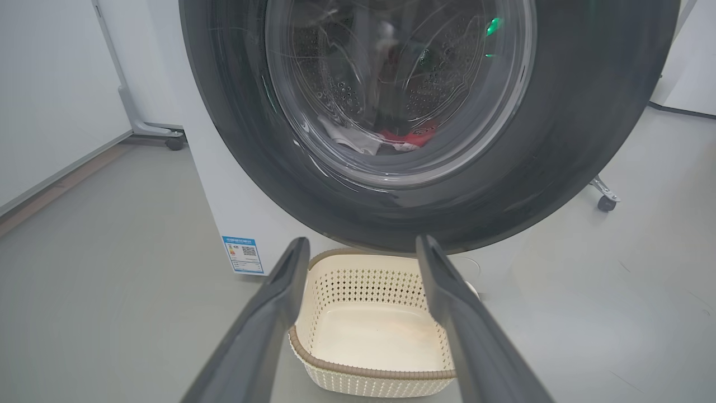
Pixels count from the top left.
depth to the surface at (381,275) ... 483 millimetres
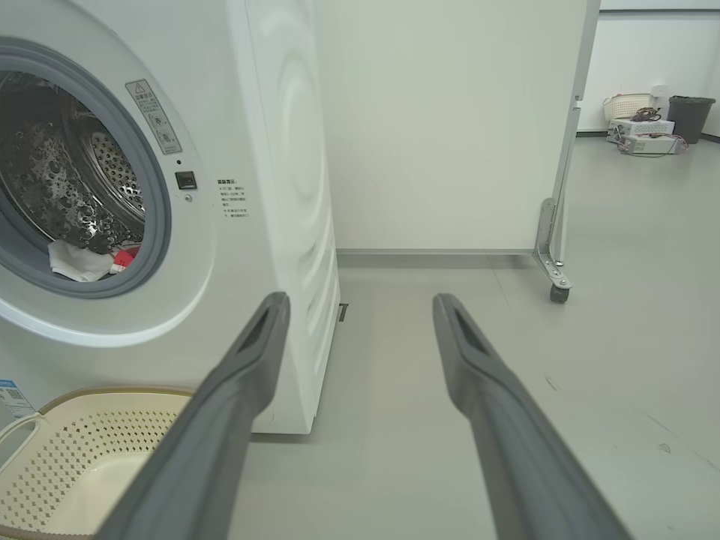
depth to the surface at (74,380) ... 515 millimetres
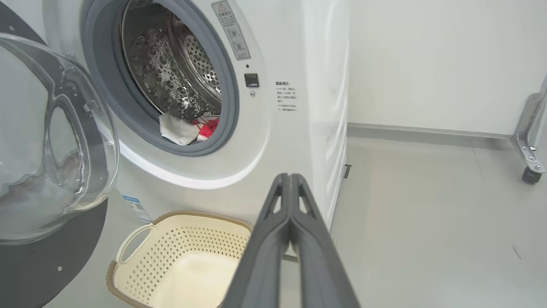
depth to the surface at (20,72) ... 291 millimetres
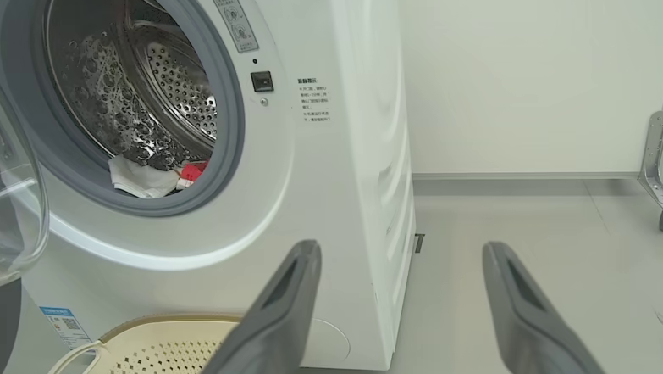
depth to the surface at (55,131) ... 530 millimetres
